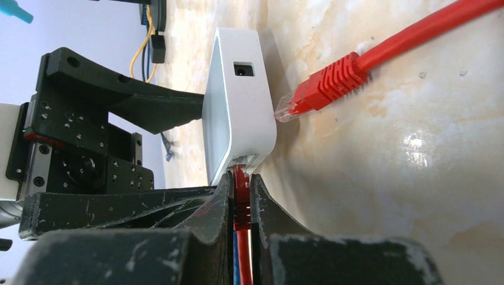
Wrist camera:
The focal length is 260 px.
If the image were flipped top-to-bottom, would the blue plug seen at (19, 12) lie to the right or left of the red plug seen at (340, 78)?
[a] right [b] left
[b]
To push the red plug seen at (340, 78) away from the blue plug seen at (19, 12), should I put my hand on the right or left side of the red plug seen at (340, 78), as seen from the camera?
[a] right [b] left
[b]
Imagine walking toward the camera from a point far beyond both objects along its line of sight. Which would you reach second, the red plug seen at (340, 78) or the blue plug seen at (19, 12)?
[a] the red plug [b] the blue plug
[a]
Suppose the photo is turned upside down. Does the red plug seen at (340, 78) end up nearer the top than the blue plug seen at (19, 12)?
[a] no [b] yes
[b]
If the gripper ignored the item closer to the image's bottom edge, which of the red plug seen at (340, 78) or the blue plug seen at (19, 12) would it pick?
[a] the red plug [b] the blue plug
[b]
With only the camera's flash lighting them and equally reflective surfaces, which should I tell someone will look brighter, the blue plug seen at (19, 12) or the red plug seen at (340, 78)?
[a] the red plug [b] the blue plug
[a]
